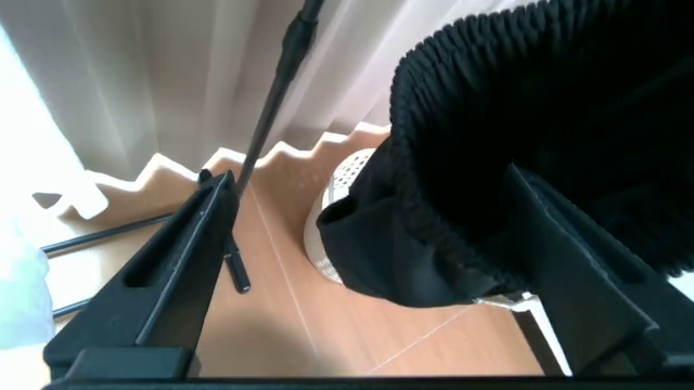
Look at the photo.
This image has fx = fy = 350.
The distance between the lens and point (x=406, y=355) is 117.7cm.
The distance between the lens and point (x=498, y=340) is 133.7cm.
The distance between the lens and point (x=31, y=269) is 56.5cm.
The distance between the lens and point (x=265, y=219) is 117.6cm.
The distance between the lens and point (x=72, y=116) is 64.1cm.
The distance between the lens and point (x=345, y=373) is 106.2cm.
